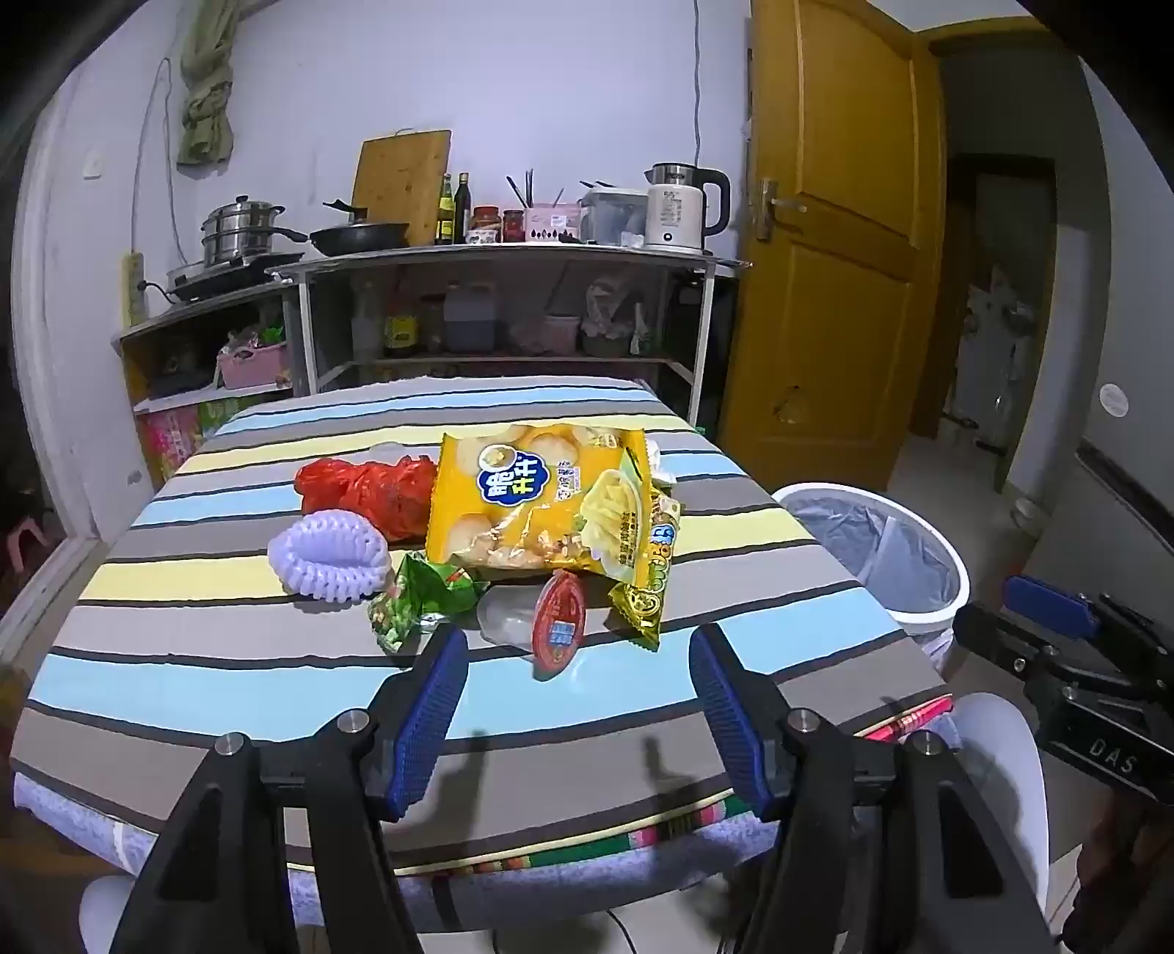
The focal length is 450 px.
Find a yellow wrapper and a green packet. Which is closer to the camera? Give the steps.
Yellow wrapper: pixel (560, 494), depth ≈ 23.3 cm
Green packet: pixel (425, 594), depth ≈ 20.1 cm
Compare the depths: 20.1 < 23.3
Closer: green packet
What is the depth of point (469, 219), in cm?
113.4
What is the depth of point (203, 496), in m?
0.310
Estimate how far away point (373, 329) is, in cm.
117.0
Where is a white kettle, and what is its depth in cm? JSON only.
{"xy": [674, 223], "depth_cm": 87.5}
